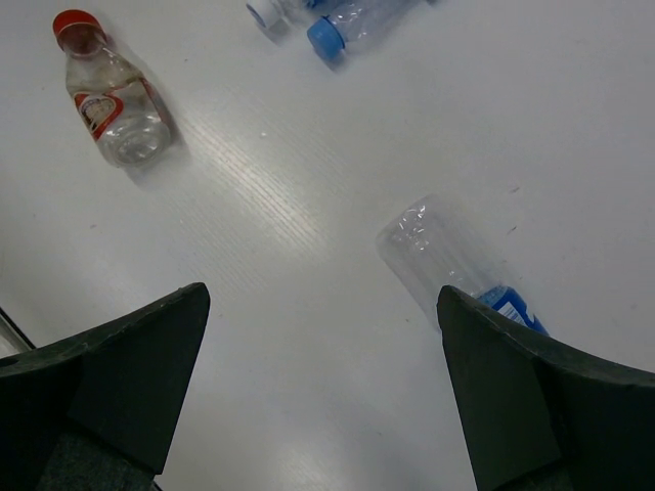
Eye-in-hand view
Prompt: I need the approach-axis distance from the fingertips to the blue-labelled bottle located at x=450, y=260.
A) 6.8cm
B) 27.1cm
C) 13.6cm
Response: C) 13.6cm

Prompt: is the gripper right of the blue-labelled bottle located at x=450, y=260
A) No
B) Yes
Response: A) No

